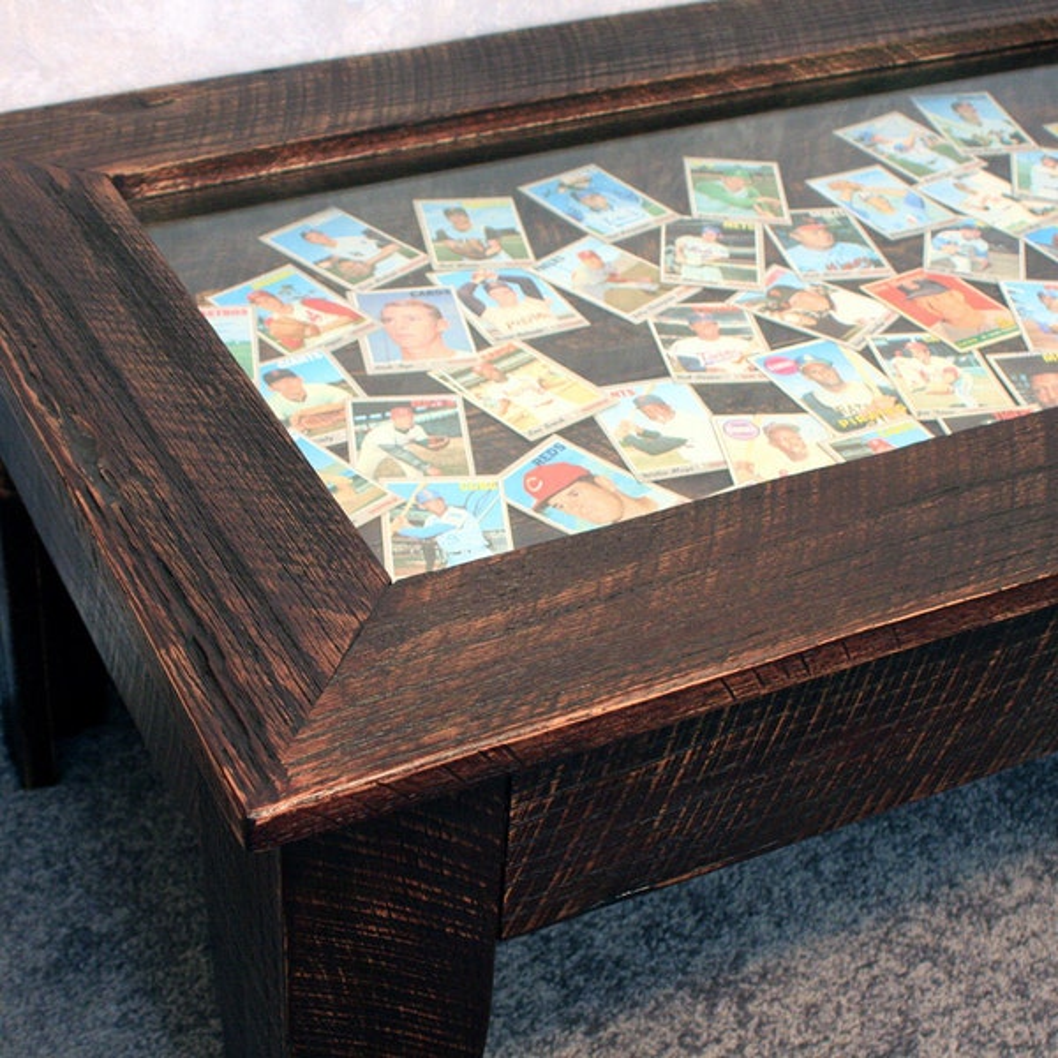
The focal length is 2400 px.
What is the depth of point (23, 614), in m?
1.533
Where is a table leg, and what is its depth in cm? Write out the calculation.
Position in the image: (362, 933)
Edge pixels: (221, 986), (499, 884)
Apparent size = √((499 − 221)² + (986 − 884)²) = 296 px
Real size ≈ 14.4 cm
Depth = focal length × real size / apparent size = 2400 × 14.4 / 296 = 116.8 cm
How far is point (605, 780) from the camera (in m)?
1.162
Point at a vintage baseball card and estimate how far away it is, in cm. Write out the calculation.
Position in the image: (579, 489)
Edge pixels: (503, 475), (685, 501)
Apparent size = √((685 − 503)² + (501 − 475)²) = 184 px
Real size ≈ 9.3 cm
Depth = focal length × real size / apparent size = 2400 × 9.3 / 184 = 121.3 cm
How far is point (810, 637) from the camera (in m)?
1.118
